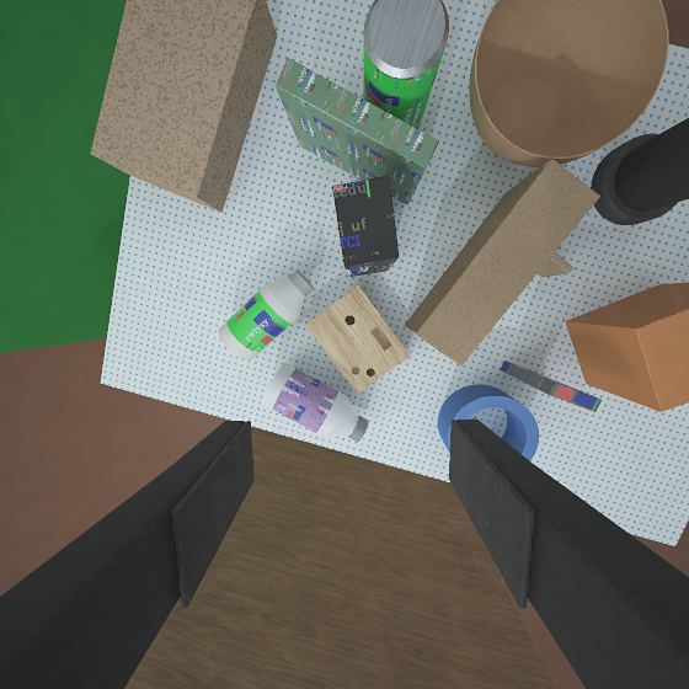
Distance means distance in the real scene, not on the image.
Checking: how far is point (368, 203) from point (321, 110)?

9.3 cm

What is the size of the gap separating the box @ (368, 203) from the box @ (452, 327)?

5.8 cm

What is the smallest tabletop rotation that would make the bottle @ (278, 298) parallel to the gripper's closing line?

41°

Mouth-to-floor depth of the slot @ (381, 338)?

0.6 cm

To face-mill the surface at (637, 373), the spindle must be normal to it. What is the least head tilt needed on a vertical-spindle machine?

90°

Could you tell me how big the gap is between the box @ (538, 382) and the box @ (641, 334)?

4.9 cm

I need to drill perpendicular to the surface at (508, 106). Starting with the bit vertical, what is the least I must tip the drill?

0°

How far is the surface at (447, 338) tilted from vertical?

90°

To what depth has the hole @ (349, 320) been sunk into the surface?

2.1 cm

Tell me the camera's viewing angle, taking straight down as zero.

9°

